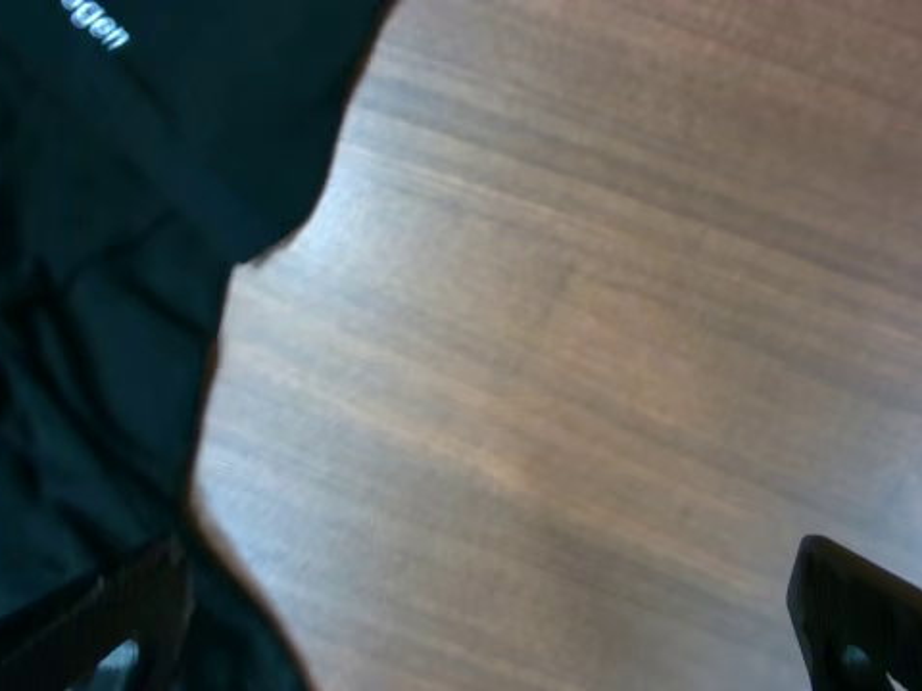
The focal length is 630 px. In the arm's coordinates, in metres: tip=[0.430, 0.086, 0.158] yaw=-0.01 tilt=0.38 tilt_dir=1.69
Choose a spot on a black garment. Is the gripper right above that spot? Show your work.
Black garment: at (98, 171)
Going straight down, the gripper lands at: (513, 397)
Error right in the image ≈ -0.167 m
Error up in the image ≈ 0.091 m
Image right, in the arm's axes = (cos(yaw), sin(yaw)) = (cos(-0.01), sin(-0.01)) = (1.000, -0.010)
Image up, in the arm's axes = (-sin(yaw), cos(yaw)) = (0.010, 1.000)
Move = error right × image right + error up × image up = -0.167 × (1.000, -0.010) + 0.091 × (0.010, 1.000) = (-0.166, 0.093) m
New position = tip + move = (0.430, 0.086) + (-0.166, 0.093) = (0.264, 0.179) m
Distance to move = √((-0.166)² + 0.093²) = 0.190 m
Lined up (within 0.02 m)? 0.190 ≥ 0.02, so no
